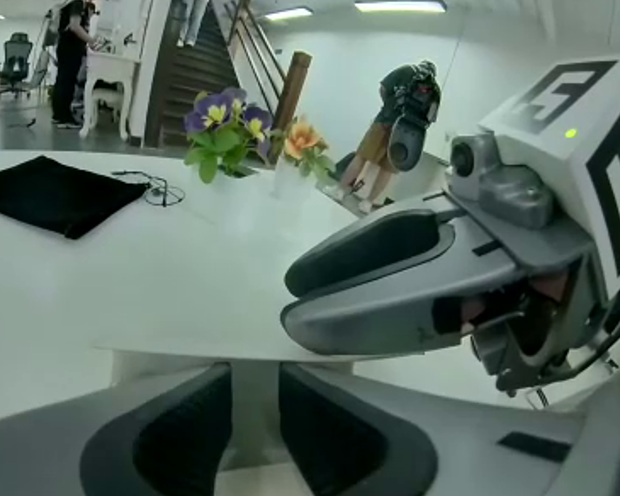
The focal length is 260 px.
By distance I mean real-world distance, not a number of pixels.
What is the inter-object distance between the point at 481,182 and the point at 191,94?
3231 mm

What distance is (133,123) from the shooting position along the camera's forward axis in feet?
5.677

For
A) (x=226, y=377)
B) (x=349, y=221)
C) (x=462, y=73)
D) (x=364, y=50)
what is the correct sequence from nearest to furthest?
(x=226, y=377) → (x=349, y=221) → (x=462, y=73) → (x=364, y=50)

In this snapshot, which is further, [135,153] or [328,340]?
[135,153]

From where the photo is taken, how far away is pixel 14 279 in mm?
111

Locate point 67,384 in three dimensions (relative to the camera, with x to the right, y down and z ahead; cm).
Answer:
(-12.5, 7.8, 9.0)

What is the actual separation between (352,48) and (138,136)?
10.174 feet

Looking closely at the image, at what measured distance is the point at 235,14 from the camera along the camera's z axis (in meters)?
3.059

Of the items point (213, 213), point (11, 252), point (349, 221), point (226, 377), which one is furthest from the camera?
point (349, 221)

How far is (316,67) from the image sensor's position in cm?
348.9

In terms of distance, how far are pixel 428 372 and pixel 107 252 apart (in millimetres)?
317

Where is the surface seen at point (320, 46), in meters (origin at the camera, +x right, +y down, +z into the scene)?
(0.292, -3.090, 3.389)

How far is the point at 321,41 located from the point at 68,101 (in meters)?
3.592

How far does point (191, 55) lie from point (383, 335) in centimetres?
399.6

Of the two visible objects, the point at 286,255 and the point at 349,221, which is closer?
the point at 286,255

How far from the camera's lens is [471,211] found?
4.79 inches

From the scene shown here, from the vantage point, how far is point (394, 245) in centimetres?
15.3

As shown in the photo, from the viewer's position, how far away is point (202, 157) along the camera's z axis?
0.740ft

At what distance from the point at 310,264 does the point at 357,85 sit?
3765 mm

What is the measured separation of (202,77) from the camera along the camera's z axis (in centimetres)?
267.5

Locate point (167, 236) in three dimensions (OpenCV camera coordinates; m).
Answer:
(-0.143, -0.010, 0.233)

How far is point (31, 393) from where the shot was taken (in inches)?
2.93

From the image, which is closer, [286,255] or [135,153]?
[286,255]
